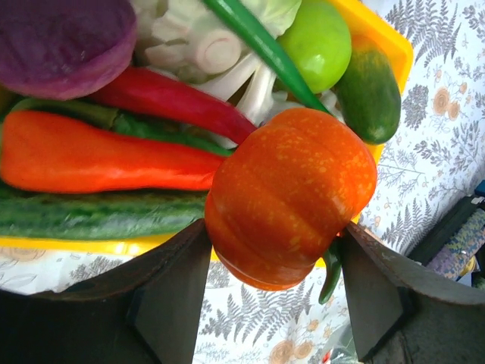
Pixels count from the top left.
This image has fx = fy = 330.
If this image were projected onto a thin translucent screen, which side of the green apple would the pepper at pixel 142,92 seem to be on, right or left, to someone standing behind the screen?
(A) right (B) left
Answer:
A
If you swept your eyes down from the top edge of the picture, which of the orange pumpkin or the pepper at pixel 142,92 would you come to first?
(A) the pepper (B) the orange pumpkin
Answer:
A
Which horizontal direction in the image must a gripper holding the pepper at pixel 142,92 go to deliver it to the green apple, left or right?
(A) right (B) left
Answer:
A
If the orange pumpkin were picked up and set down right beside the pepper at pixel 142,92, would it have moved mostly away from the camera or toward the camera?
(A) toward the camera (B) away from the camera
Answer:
B
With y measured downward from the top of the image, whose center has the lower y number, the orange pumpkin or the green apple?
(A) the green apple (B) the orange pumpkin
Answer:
A
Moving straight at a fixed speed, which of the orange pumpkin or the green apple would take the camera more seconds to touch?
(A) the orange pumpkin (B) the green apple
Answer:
B
